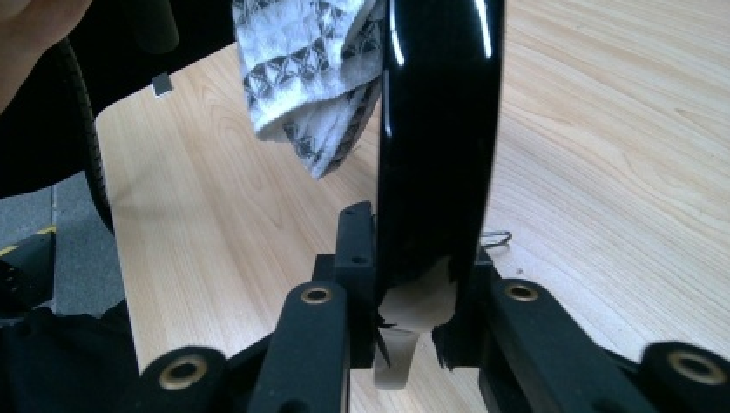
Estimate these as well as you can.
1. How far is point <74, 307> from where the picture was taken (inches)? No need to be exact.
43
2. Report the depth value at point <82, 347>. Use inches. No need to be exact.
13
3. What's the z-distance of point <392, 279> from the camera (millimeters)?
63
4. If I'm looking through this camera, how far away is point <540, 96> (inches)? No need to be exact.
12
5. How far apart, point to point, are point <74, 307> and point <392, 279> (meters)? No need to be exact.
1.36
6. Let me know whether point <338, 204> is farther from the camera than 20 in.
No.
